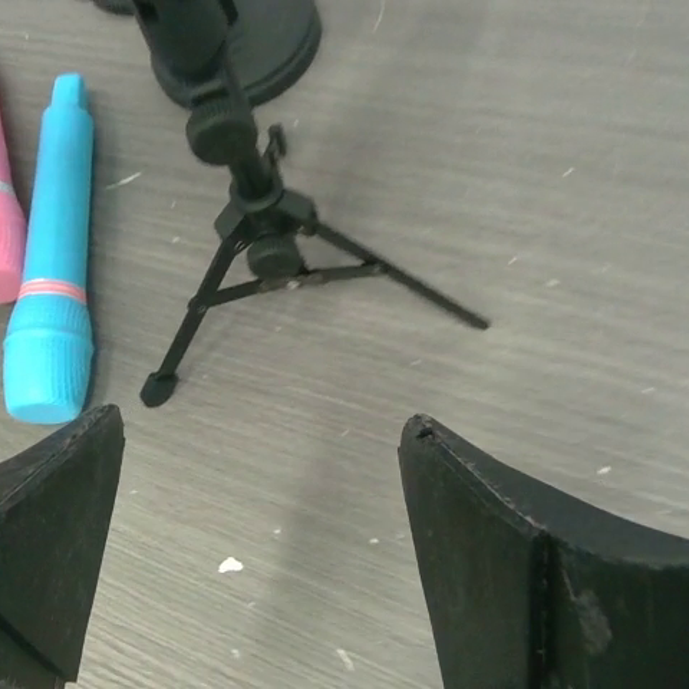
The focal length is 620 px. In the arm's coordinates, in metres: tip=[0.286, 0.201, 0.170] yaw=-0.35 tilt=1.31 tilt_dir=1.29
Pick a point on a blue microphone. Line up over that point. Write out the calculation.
Blue microphone: pixel (53, 264)
Spot straight below the gripper: (345, 526)
Gap right in the image ≈ -0.142 m
Gap up in the image ≈ 0.136 m
Image right, in the arm's axes = (cos(yaw), sin(yaw)) = (cos(-0.35), sin(-0.35)) = (0.939, -0.343)
Image up, in the arm's axes = (-sin(yaw), cos(yaw)) = (0.343, 0.939)
Move = gap right × image right + gap up × image up = -0.142 × (0.939, -0.343) + 0.136 × (0.343, 0.939) = (-0.087, 0.176) m
Goal = tip + move = (0.286, 0.201) + (-0.087, 0.176) = (0.199, 0.377) m
Length of the move = √((-0.087)² + 0.176²) = 0.196 m
Lined up before the move (within 0.02 m)? 0.196 ≥ 0.02, so no
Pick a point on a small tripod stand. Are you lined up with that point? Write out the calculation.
Small tripod stand: pixel (261, 237)
Spot straight below the gripper: (345, 526)
Gap right in the image ≈ -0.017 m
Gap up in the image ≈ 0.105 m
Image right, in the arm's axes = (cos(yaw), sin(yaw)) = (cos(-0.35), sin(-0.35)) = (0.939, -0.343)
Image up, in the arm's axes = (-sin(yaw), cos(yaw)) = (0.343, 0.939)
Move = gap right × image right + gap up × image up = -0.017 × (0.939, -0.343) + 0.105 × (0.343, 0.939) = (0.020, 0.104) m
Goal = tip + move = (0.286, 0.201) + (0.020, 0.104) = (0.306, 0.305) m
Length of the move = √(0.020² + 0.104²) = 0.106 m
Lined up (within 0.02 m)? 0.106 ≥ 0.02, so no
